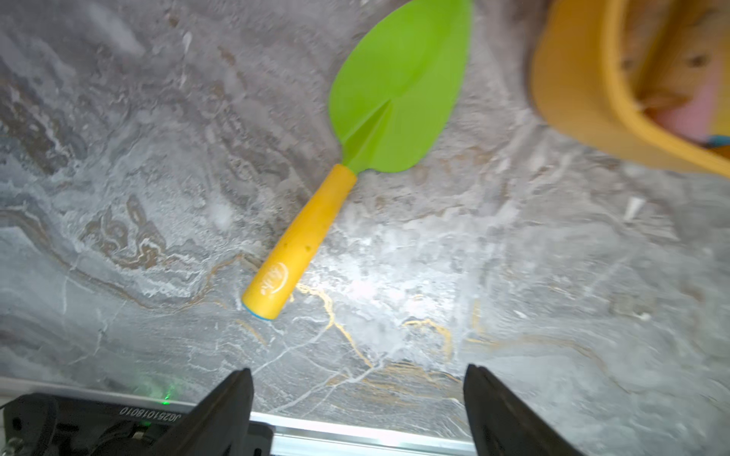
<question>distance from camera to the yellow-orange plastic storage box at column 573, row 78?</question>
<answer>0.129 meters</answer>
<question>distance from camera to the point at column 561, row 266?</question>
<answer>0.198 meters</answer>
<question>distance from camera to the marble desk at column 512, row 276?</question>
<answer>0.197 meters</answer>
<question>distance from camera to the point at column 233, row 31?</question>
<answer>0.151 meters</answer>
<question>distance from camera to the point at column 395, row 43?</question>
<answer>0.149 meters</answer>
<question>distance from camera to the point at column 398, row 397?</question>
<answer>0.217 meters</answer>
